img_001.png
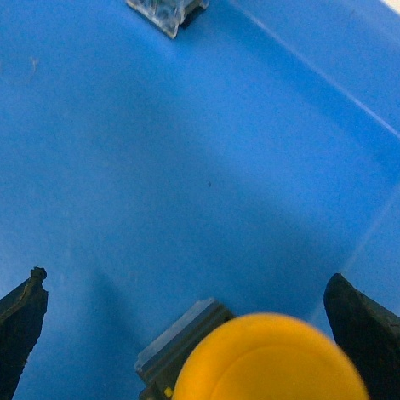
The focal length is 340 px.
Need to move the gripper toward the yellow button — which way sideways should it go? right
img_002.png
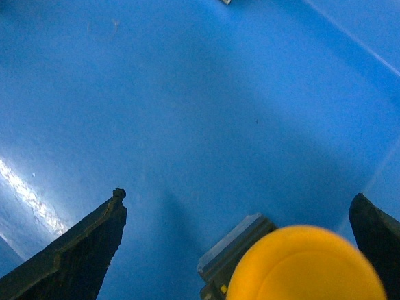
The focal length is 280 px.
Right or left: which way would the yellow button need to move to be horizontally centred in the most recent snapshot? left
